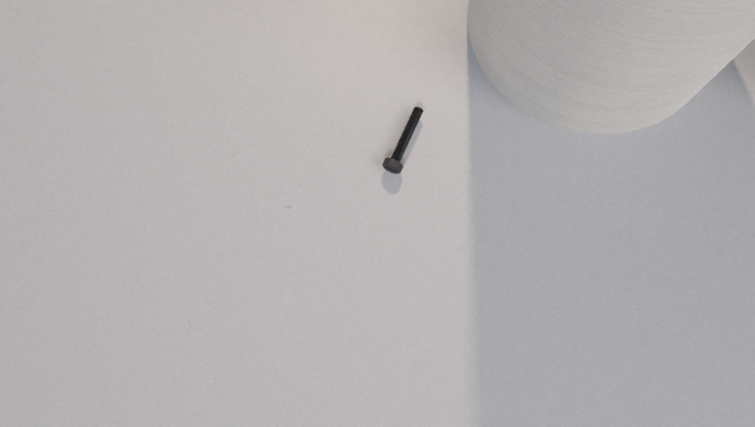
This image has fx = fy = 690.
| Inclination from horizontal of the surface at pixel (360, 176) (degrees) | 0 |
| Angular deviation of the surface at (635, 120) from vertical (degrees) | 2 |
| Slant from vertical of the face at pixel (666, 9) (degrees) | 2 |
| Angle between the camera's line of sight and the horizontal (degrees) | 71 |
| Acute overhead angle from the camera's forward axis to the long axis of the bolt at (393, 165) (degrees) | 22 |
